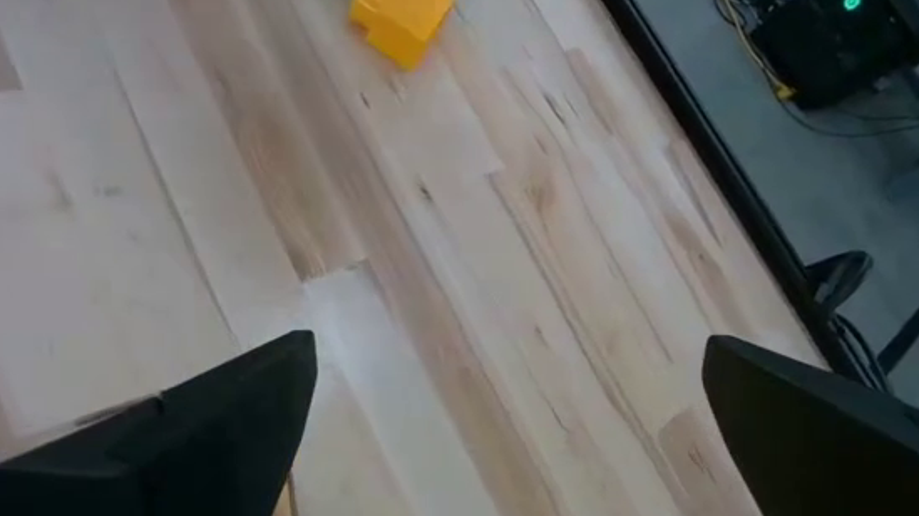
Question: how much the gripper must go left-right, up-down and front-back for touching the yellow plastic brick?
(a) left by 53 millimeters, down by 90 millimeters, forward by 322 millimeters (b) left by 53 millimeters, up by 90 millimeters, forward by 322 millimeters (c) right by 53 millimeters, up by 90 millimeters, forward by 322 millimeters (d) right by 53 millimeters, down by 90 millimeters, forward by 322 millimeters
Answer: (b)

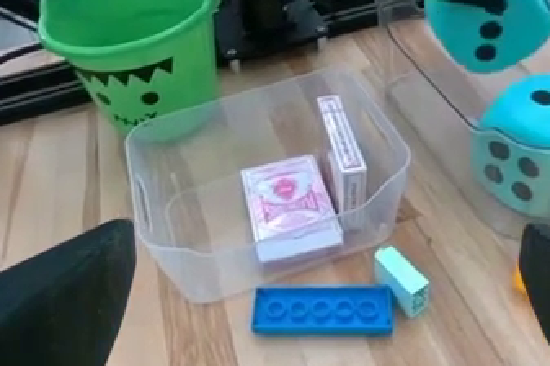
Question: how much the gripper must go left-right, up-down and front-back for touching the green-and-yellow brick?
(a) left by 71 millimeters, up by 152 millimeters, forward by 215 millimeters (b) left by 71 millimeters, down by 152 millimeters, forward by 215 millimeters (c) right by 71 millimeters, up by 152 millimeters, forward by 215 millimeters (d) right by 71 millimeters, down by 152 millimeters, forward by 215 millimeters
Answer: (d)

